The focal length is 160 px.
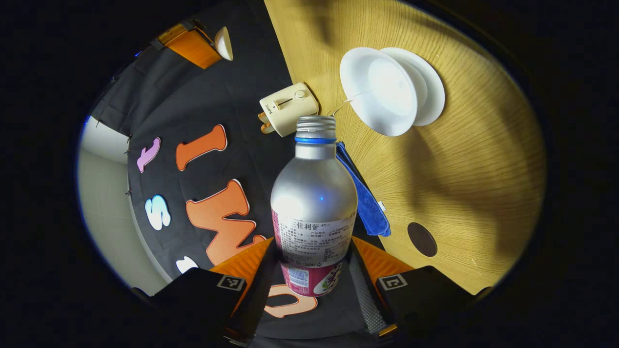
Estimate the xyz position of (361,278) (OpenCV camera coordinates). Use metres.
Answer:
(0.034, 0.077, 0.076)

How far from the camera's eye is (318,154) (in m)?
0.09

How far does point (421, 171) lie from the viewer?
0.17m

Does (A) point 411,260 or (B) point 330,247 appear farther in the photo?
(A) point 411,260

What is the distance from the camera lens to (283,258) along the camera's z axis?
0.351 feet

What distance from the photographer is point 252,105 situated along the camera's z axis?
0.54 meters

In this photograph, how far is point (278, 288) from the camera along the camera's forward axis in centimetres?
44.7

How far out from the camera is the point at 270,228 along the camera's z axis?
1.729 ft

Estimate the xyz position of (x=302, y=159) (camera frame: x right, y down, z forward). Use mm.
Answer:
(-4, -10, 97)

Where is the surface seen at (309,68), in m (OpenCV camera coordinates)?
(-0.001, -0.322, 0.327)

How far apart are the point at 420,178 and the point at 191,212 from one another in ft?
2.61

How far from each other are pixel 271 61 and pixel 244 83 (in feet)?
0.55

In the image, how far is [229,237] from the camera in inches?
20.00

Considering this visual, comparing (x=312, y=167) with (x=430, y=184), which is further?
(x=430, y=184)

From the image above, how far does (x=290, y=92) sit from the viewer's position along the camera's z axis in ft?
1.36

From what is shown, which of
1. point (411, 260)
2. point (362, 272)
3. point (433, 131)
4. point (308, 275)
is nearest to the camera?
point (362, 272)

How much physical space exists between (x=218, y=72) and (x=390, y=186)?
806 millimetres

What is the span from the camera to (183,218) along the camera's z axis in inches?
20.97

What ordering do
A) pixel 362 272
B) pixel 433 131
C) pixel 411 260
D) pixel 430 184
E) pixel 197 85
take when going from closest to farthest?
1. pixel 362 272
2. pixel 433 131
3. pixel 430 184
4. pixel 411 260
5. pixel 197 85

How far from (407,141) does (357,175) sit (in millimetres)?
246

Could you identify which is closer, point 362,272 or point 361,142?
point 362,272

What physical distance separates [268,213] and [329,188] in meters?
0.51

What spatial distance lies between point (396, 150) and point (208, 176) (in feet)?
2.21
